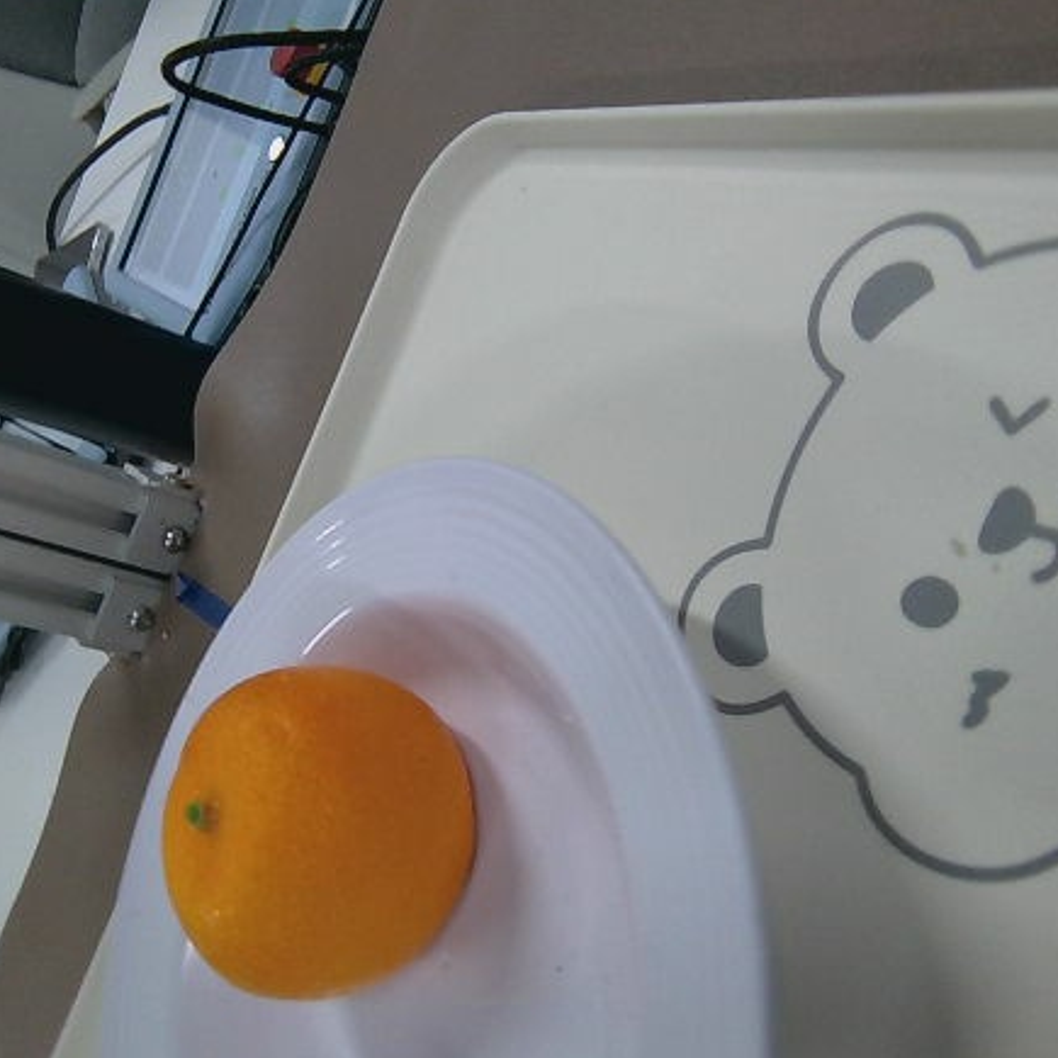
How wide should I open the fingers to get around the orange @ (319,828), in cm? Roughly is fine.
About 6 centimetres across.

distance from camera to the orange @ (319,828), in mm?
Close to 198 millimetres.

